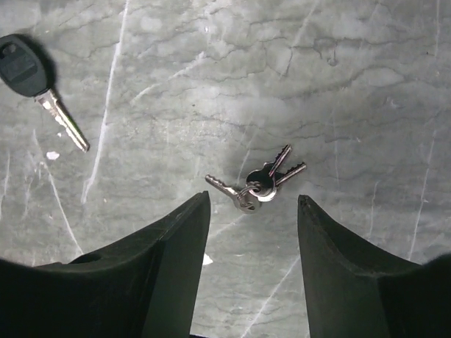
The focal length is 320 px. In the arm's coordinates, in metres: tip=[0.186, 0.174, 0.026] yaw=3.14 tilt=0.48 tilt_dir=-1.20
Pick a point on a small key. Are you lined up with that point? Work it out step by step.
Small key: pixel (20, 62)
Where the gripper would land: (259, 182)
Error right in the picture ≈ -0.116 m
Error up in the picture ≈ 0.059 m
Picture right, in the arm's axes = (cos(yaw), sin(yaw)) = (cos(3.14), sin(3.14)) = (-1.000, 0.002)
Picture up, in the arm's axes = (-sin(yaw), cos(yaw)) = (-0.002, -1.000)
Move = error right * picture right + error up * picture up = -0.116 * (-1.000, 0.002) + 0.059 * (-0.002, -1.000) = (0.116, -0.059) m
Goal = tip + move = (0.186, 0.174) + (0.116, -0.059) = (0.302, 0.115) m
Length of the move = sqrt(0.116^2 + (-0.059)^2) = 0.130 m
Lined up (within 0.02 m)? 0.130 >= 0.02, so no
